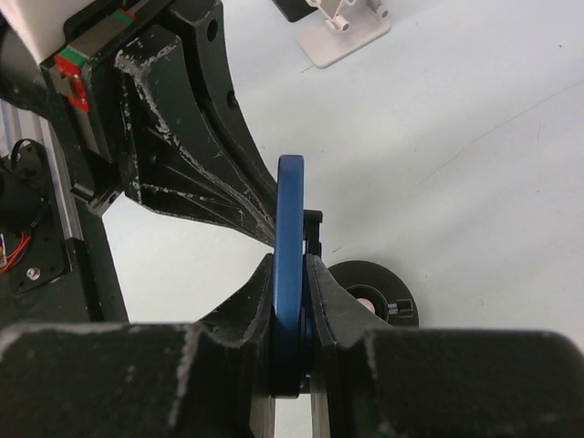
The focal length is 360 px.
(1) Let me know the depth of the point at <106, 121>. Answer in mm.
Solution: 131 millimeters
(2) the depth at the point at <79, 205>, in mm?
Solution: 451 millimeters
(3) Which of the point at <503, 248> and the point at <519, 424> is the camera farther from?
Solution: the point at <503, 248>
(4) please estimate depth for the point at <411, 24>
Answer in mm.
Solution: 453 millimeters
